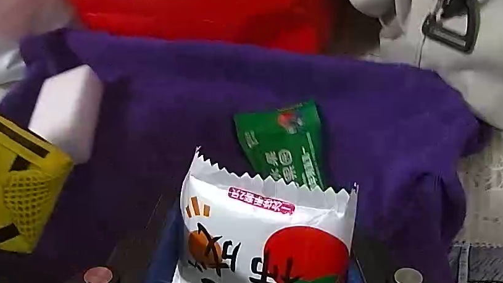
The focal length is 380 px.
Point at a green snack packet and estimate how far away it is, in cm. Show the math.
Location: (281, 143)
Opposite edges: (247, 157), (322, 144)
Size in the image = sqrt((322 - 247)^2 + (157 - 144)^2) = 76 px
Actual size ≈ 4.7 cm
Distance = focal length * actual size / size in the image = 380 * 4.7 / 76 = 23.5 cm
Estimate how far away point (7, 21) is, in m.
0.298
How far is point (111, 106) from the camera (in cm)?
29.5
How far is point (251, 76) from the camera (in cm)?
26.7
